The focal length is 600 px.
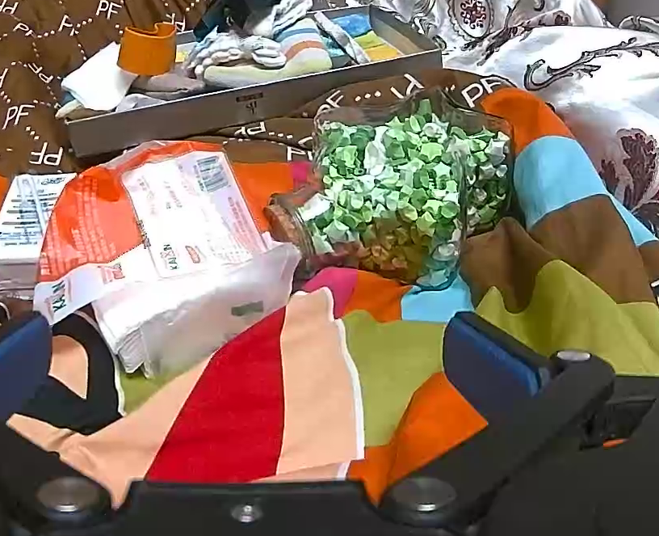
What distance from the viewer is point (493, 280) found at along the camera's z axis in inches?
11.99

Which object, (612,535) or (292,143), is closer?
(612,535)

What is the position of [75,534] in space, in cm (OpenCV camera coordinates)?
(-2.5, 2.8, 5.3)

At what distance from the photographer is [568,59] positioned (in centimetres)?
43.6

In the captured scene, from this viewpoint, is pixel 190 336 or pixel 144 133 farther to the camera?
pixel 144 133

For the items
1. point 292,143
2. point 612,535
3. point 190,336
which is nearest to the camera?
point 612,535

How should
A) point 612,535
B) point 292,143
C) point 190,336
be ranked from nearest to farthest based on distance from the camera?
1. point 612,535
2. point 190,336
3. point 292,143

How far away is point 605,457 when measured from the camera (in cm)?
6.7

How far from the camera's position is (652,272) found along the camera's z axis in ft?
0.859

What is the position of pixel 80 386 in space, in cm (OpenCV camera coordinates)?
(-10.7, 5.4, 24.2)

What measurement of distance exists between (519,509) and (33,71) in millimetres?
772

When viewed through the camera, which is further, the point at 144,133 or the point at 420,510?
the point at 144,133

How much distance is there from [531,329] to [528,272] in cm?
3.7

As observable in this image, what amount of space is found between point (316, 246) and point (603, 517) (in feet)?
0.939

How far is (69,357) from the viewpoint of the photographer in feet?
0.811

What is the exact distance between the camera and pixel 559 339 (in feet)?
0.745

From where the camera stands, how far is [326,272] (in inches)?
13.13

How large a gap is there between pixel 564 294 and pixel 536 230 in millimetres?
70

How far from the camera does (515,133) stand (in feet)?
1.222

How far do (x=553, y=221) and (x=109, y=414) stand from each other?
0.769 ft

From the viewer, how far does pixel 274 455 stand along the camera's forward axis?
234 millimetres

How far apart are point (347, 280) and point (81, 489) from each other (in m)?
0.273

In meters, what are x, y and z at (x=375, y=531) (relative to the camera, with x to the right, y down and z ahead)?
(0.005, 0.027, 0.058)
